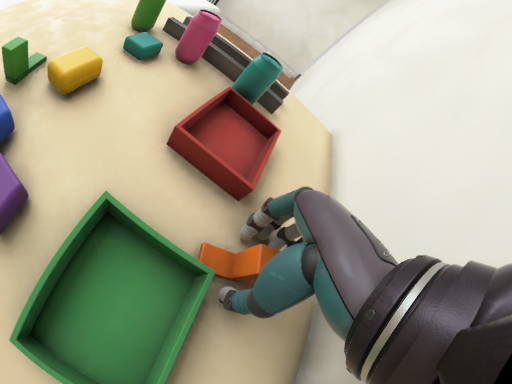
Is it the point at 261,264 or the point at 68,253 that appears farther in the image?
the point at 261,264

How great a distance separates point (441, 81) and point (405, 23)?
798mm

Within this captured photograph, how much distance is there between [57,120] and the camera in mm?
126

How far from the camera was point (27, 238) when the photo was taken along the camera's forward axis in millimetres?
83

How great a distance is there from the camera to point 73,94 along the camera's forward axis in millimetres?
144

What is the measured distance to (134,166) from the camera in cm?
16.8

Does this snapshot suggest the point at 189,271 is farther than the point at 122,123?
No

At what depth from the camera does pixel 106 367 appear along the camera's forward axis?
79mm

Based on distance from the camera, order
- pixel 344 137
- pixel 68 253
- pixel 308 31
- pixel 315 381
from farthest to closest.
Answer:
pixel 308 31, pixel 344 137, pixel 315 381, pixel 68 253

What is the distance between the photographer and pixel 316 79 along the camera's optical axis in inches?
56.00

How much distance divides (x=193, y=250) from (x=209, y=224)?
1.23 inches

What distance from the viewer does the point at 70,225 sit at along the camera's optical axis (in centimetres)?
11.2

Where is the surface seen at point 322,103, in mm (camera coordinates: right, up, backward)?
(290, 385, -815)

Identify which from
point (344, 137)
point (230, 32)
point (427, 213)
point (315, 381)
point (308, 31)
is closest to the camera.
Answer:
point (315, 381)

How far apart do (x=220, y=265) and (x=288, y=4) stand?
3.47 m

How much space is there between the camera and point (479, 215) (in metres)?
0.11

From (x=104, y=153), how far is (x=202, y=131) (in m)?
0.12

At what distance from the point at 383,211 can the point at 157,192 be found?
0.866 ft

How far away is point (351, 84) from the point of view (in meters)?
0.67

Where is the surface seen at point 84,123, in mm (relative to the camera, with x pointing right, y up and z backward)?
(-168, 67, -146)

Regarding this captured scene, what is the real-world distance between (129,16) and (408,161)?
55.5 centimetres

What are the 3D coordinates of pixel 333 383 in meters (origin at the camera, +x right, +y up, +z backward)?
(0.075, -0.185, -0.129)
